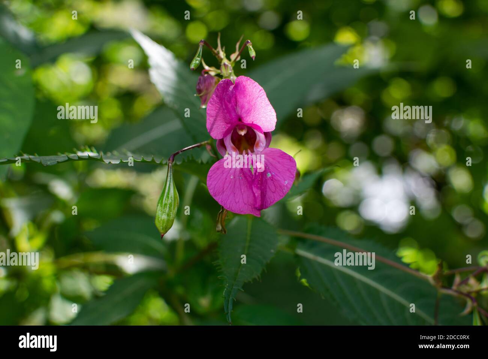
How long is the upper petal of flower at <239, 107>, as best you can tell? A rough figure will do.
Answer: 2 centimetres
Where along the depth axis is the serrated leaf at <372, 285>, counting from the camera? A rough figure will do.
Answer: 26 centimetres
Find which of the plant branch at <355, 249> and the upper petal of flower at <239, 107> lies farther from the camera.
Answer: the plant branch
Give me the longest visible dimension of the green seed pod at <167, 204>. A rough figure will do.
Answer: 2 centimetres
